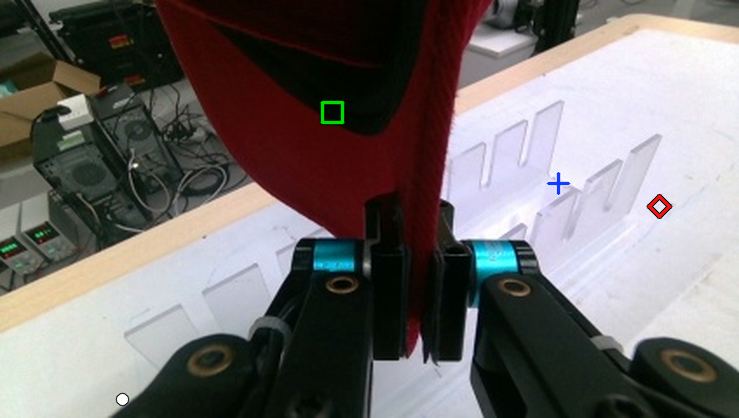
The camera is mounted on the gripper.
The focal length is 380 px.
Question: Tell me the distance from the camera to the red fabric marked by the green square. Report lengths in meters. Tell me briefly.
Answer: Somewhere near 0.118 m.

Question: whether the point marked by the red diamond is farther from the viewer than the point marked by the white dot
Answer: Yes.

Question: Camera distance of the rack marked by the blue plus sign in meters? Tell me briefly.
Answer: 0.296 m.

